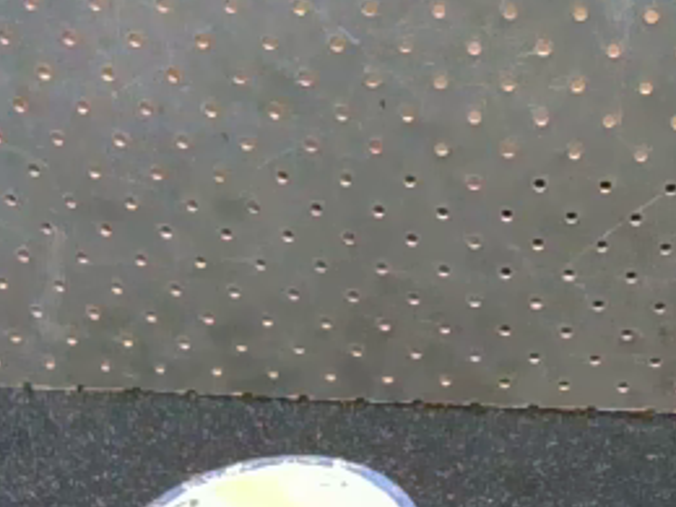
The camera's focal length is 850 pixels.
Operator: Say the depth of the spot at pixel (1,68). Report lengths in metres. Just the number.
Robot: 0.371
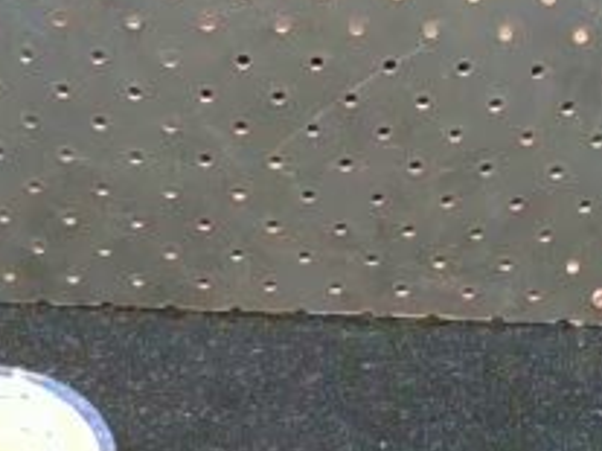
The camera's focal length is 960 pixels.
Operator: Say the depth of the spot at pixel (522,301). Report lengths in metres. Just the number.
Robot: 0.382
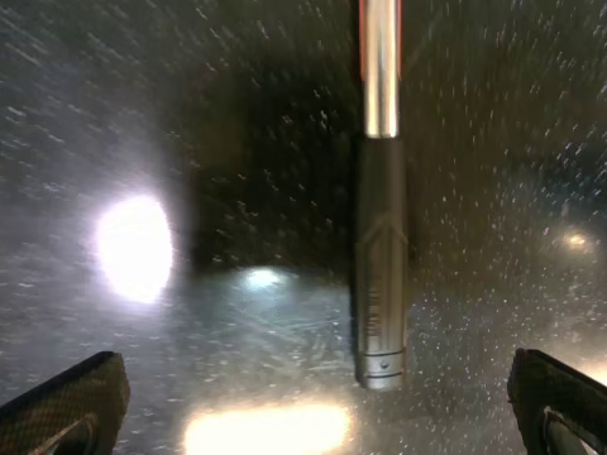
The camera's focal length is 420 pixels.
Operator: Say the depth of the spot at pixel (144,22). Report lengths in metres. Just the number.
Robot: 0.109
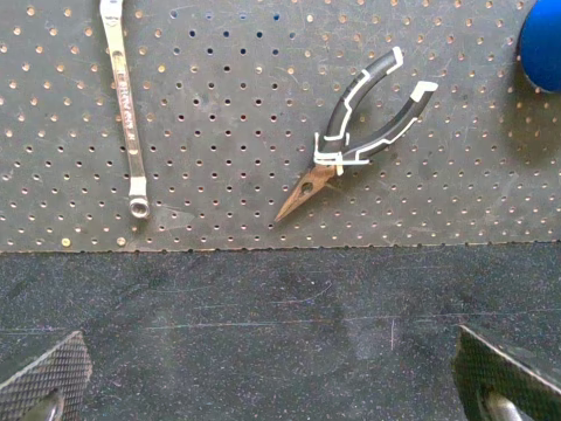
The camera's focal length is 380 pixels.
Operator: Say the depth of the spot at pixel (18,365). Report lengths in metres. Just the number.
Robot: 0.075
